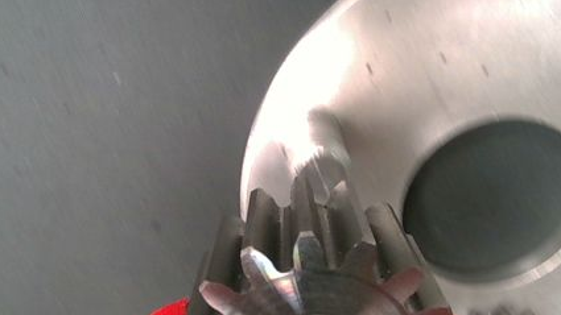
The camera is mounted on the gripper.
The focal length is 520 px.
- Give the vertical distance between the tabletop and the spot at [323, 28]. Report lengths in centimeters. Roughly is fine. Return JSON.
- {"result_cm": 0}
